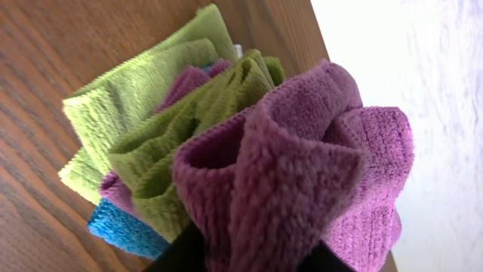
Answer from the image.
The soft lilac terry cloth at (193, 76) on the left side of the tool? yes
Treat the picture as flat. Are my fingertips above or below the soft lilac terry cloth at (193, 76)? below
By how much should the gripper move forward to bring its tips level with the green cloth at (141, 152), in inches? about 1.2in
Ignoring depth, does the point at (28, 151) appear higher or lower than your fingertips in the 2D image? higher
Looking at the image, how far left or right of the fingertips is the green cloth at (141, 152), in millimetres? left 48mm
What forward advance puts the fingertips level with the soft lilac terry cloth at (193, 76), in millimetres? about 74mm
